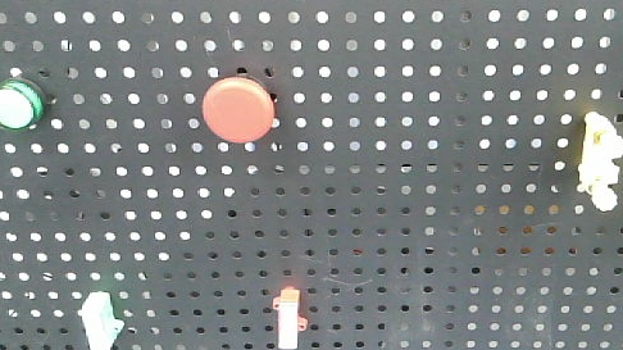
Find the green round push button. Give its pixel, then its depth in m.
(14, 104), 0.352 m
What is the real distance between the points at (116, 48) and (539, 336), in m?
0.335
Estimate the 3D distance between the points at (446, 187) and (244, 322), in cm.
17.3
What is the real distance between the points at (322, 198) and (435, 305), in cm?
11.3
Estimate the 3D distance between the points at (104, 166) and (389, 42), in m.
0.191
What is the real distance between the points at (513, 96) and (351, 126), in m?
0.096
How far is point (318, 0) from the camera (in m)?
0.343
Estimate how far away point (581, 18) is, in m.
0.351
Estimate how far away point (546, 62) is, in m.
0.360
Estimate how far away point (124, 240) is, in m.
0.411
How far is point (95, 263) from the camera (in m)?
0.418
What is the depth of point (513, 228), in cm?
40.8
